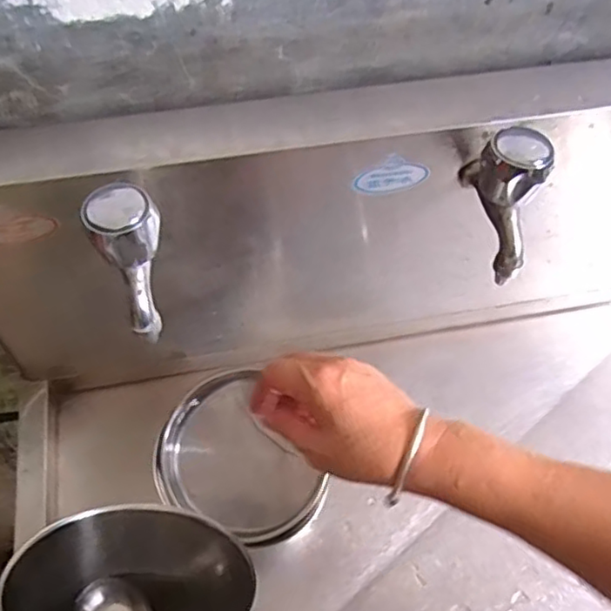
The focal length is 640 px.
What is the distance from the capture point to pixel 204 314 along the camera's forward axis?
1.811 feet

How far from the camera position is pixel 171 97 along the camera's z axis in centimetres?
46.4

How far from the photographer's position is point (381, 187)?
47.5 centimetres

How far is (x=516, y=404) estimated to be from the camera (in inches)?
25.21

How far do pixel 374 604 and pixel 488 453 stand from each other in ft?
0.82

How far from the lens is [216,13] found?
0.42 metres

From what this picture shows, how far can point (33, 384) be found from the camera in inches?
24.10

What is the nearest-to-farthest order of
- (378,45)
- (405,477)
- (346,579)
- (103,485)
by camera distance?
(405,477) < (378,45) < (346,579) < (103,485)

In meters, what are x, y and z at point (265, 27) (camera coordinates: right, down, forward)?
(-0.028, -0.189, 0.435)

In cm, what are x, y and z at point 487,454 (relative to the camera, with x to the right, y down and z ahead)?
(10.3, 8.4, 36.2)

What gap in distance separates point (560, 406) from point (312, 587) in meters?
0.30

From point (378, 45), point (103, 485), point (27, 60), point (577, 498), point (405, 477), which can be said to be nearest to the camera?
point (577, 498)

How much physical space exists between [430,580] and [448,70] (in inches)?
16.71

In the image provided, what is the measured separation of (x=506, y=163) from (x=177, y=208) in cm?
22.6

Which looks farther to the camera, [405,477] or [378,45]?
[378,45]

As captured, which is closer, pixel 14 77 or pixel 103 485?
pixel 14 77

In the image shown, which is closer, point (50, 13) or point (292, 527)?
point (50, 13)

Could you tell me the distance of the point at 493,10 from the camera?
0.47m

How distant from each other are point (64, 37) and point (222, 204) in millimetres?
146

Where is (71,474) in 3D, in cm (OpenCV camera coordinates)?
(-22.1, 16.0, 60.6)

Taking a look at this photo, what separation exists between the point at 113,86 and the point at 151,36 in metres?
0.05

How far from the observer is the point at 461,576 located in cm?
55.3

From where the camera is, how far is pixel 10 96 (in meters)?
0.43
